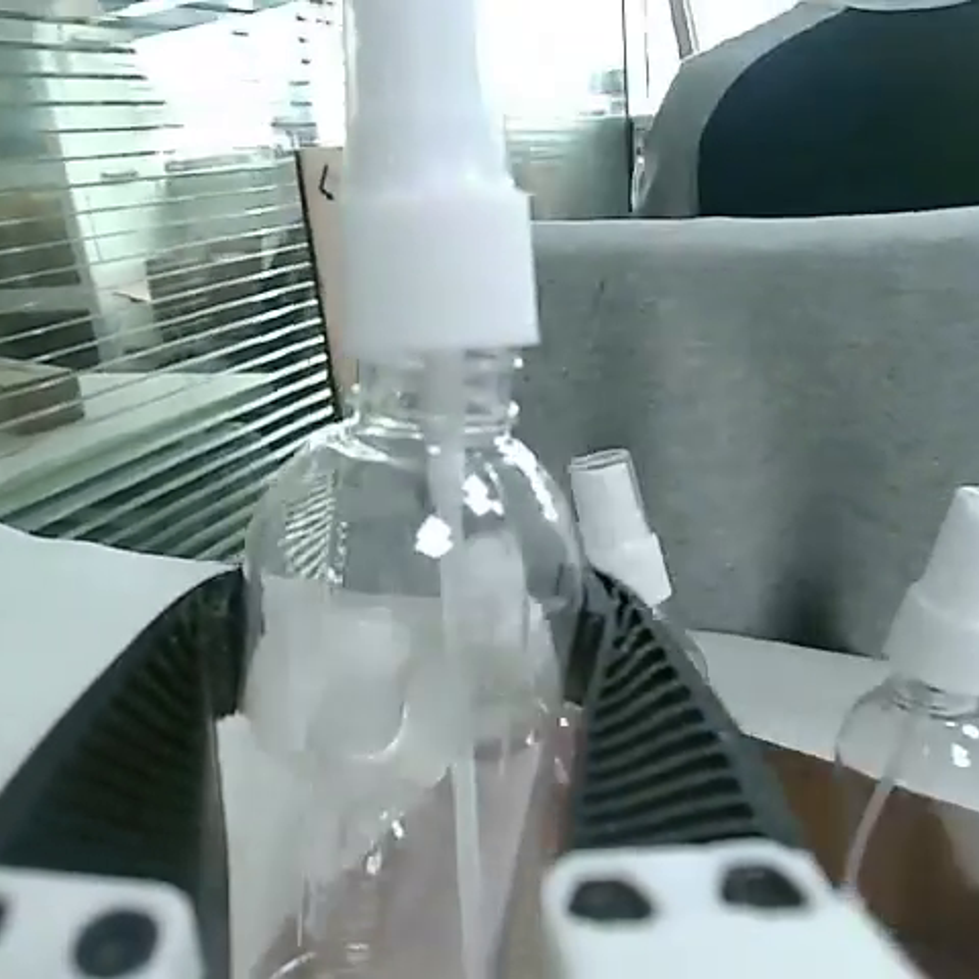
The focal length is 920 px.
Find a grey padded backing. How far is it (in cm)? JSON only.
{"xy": [802, 378], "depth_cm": 36.5}
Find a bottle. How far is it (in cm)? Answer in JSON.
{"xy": [621, 545], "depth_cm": 25.5}
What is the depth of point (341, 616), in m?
0.120
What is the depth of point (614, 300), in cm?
39.7
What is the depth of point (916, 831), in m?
0.218
